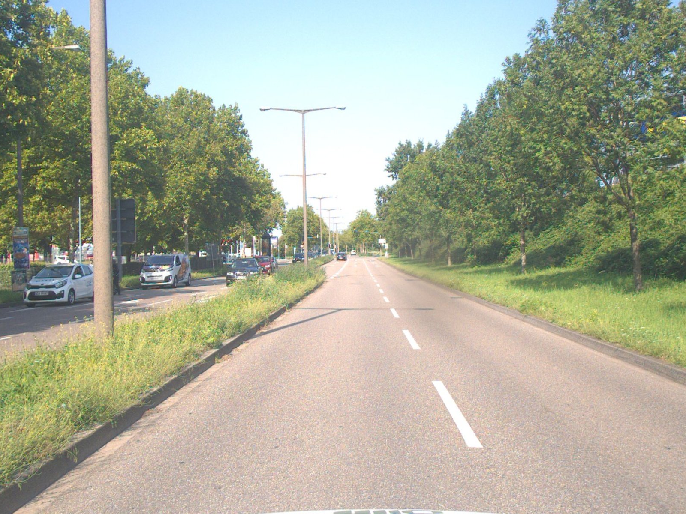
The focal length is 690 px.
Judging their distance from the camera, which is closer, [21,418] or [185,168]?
[21,418]

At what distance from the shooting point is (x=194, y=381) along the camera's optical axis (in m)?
8.38

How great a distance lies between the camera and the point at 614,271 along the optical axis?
88.1ft

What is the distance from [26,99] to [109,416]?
18680 mm

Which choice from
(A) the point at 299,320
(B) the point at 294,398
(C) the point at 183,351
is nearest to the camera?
(B) the point at 294,398

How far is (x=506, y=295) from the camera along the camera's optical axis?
20.8 m

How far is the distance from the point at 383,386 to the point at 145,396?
2817mm

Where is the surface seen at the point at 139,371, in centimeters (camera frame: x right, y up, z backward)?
(-213, -115, -729)

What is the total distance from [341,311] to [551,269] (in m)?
17.2

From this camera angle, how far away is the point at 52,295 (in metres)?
24.7

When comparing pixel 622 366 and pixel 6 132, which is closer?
pixel 622 366

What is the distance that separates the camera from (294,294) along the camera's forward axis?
70.6ft

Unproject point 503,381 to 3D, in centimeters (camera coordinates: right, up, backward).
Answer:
(200, -148, -863)

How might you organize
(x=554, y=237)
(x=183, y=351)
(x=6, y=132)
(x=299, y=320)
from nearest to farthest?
(x=183, y=351) → (x=299, y=320) → (x=6, y=132) → (x=554, y=237)

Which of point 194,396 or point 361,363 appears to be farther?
point 361,363

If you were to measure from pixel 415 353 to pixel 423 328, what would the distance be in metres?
3.96

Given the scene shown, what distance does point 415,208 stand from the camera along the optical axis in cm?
6415

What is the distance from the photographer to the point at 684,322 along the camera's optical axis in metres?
12.6

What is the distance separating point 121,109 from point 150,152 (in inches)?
99.9

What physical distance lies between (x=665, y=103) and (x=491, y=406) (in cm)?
1390

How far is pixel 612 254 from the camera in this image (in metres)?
28.0

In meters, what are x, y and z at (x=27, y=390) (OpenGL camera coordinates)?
(-2.67, -1.08, -5.91)

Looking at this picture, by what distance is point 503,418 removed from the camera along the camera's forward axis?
22.0 ft
